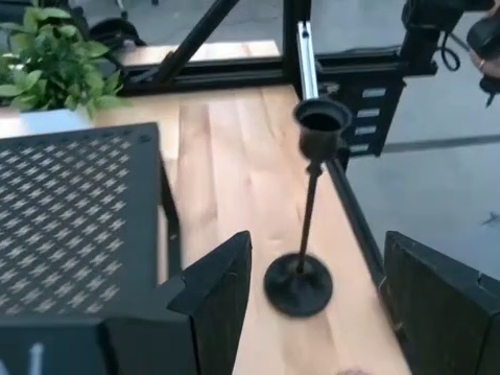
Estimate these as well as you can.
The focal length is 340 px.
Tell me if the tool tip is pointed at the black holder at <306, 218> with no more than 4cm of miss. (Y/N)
N
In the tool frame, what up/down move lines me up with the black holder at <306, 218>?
down by 5.0cm
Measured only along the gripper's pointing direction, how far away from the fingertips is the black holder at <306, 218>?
13.5cm
